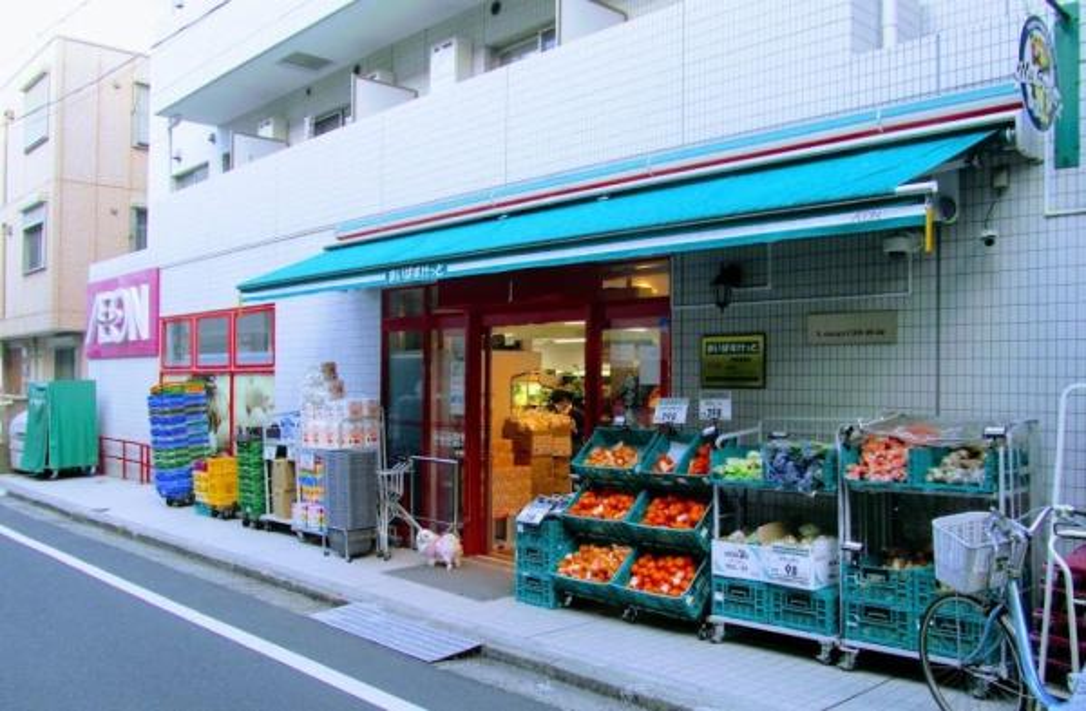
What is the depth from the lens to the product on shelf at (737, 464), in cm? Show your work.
Opposite edges: (712, 469), (762, 465)
Physical size across the line of sight ≈ 36.7 cm
Size in pixels = sqrt((762 - 712)^2 + (469 - 465)^2) = 50 px
Focal length ≈ 940 px
Distance from the camera = focal length * physical size / size in pixels = 940 * 36.7 / 50 = 690.0 cm
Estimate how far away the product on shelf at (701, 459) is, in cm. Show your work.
Opposite edges: (701, 444), (701, 475)
Physical size across the line of sight ≈ 24.6 cm
Size in pixels = 475 - 444 = 31 px
Distance from the camera = focal length * physical size / size in pixels = 940 * 24.6 / 31 = 745.9 cm
